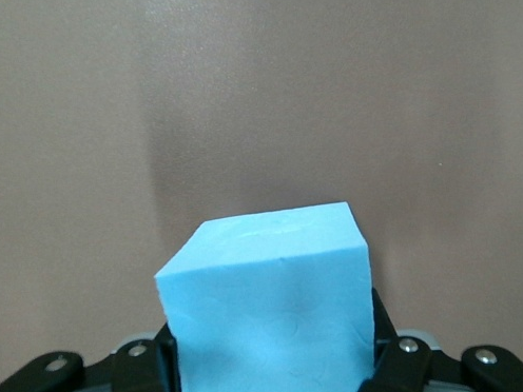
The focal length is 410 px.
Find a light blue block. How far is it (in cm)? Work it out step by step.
Position in the image: (264, 292)
Edge pixels: (169, 325), (371, 301)
Span in the image = sqrt((371 - 169)**2 + (325 - 301)**2) = 203 px
Actual span ~ 5.7 cm
Distance from the camera = focal length * actual span / span in the image = 410 * 5.7 / 203 = 11.5 cm
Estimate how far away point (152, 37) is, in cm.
16.6
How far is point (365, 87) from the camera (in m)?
0.171
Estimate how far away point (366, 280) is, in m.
0.112
